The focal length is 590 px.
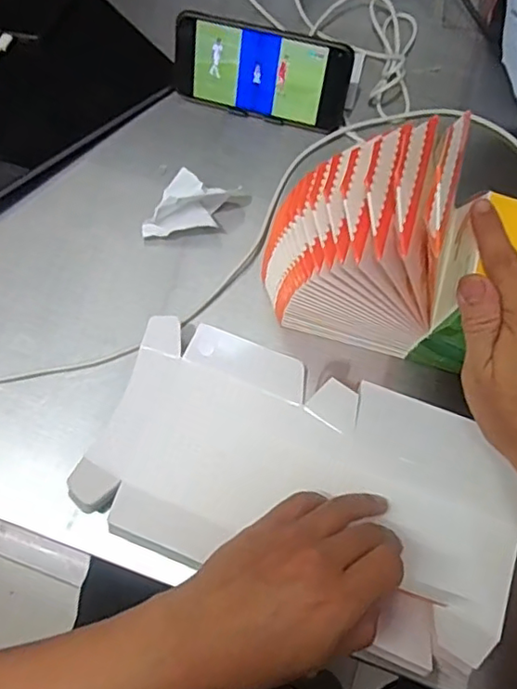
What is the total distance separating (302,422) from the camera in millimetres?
473

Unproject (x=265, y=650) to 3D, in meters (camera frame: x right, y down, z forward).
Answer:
(0.004, 0.173, 0.335)

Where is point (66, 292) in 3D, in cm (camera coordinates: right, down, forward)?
(-17.5, -4.7, 53.6)

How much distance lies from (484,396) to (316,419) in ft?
0.449

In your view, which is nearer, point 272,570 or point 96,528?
point 272,570

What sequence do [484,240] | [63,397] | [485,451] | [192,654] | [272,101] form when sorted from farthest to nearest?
[272,101] > [63,397] > [485,451] > [484,240] > [192,654]

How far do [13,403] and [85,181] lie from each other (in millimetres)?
222

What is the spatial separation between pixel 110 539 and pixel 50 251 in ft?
0.876

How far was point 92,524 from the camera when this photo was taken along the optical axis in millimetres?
478

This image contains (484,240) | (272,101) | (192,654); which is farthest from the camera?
(272,101)

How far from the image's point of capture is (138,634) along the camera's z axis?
0.353 metres

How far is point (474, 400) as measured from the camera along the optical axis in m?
0.393

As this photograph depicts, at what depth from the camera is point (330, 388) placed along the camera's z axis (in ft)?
1.544

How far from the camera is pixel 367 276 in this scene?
0.384 metres

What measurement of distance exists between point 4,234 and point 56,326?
11.6 cm

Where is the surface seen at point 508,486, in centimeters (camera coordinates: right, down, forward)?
(18.7, 10.6, 43.9)

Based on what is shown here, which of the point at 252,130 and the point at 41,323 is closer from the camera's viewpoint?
the point at 41,323

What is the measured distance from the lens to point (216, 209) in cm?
56.1

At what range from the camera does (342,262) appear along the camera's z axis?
1.257ft

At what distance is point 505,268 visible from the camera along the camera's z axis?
38.5cm

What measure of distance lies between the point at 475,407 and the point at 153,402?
24.8cm

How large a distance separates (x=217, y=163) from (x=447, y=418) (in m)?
0.340

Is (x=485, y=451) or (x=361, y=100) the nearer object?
(x=485, y=451)
